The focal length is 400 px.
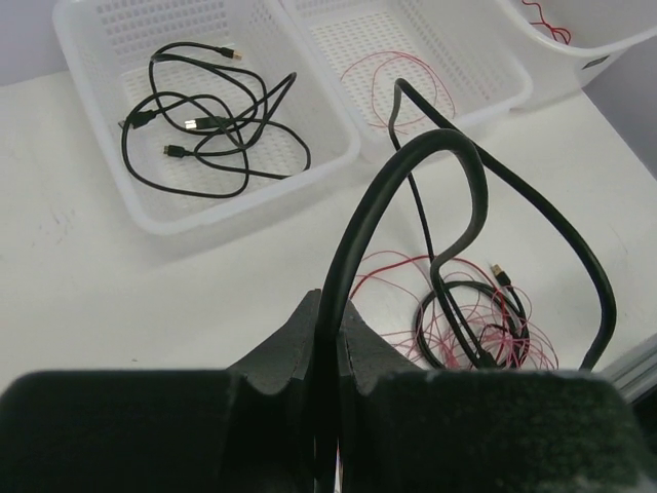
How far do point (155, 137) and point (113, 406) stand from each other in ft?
1.91

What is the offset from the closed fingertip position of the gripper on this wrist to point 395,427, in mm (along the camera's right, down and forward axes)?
(7, -2, -116)

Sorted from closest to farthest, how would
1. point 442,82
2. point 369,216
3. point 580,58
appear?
1. point 369,216
2. point 580,58
3. point 442,82

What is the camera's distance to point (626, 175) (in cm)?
64.2

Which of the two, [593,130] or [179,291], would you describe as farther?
[593,130]

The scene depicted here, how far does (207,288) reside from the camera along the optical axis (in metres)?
0.49

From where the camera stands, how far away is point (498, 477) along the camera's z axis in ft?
0.10

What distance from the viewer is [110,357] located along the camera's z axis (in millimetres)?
449

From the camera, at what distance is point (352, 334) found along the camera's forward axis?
0.10 meters

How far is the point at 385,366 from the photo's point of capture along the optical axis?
80 millimetres

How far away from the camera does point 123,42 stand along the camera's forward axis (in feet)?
1.79

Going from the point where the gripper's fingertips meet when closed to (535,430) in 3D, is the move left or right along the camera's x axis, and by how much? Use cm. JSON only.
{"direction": "right", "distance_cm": 1.8}

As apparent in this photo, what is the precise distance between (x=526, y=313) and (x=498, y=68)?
0.34 m

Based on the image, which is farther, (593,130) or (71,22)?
(593,130)

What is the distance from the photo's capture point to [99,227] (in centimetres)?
49.8

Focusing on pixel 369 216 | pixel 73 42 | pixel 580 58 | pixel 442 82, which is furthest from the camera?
pixel 442 82

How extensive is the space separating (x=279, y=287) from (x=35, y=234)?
0.30 m

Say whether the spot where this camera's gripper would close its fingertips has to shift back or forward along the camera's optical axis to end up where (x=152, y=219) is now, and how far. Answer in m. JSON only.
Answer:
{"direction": "forward", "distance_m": 0.262}

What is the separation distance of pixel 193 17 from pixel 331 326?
0.61 m

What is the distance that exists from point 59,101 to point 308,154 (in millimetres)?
354

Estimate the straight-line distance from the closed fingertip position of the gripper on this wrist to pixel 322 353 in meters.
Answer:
0.05

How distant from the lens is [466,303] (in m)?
0.53

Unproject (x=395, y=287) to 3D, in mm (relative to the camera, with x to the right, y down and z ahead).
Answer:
(84, 44, 523)

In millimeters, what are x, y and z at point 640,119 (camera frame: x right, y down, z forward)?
(534, -230, 688)

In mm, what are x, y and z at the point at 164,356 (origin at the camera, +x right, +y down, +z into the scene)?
(-189, 119, 457)

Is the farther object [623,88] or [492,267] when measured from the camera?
[623,88]

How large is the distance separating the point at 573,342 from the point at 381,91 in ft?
1.49
